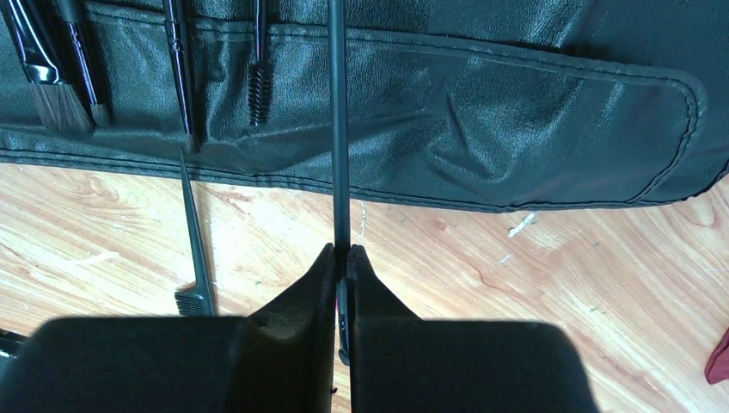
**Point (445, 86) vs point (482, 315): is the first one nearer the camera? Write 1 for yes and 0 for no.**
1

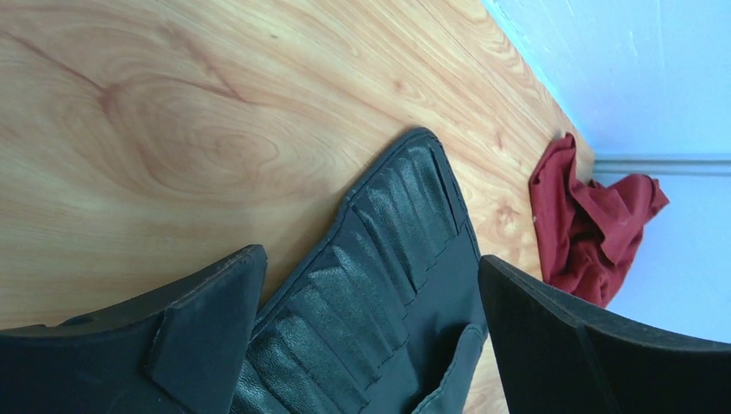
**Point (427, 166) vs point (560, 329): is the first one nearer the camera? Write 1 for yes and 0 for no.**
0

